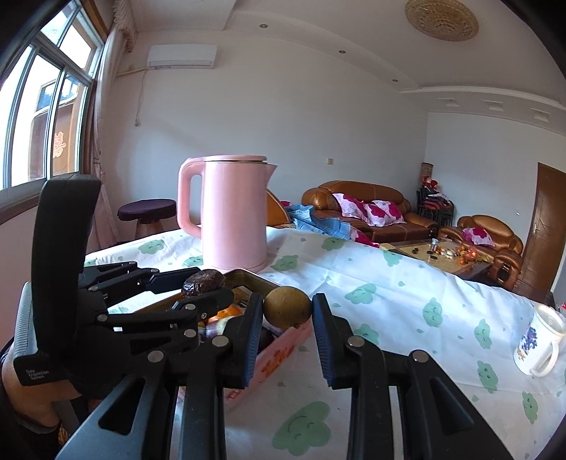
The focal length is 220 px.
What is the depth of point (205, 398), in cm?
4.6
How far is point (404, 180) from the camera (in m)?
3.588
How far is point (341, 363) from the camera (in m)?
0.066
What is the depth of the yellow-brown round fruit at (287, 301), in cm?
12.0
